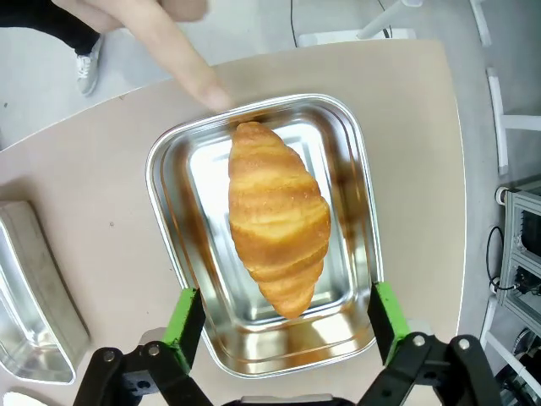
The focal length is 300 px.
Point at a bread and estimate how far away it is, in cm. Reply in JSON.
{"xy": [277, 227], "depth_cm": 18.1}
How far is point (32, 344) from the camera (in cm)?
25.3
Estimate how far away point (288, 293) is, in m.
0.203
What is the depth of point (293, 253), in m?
0.188
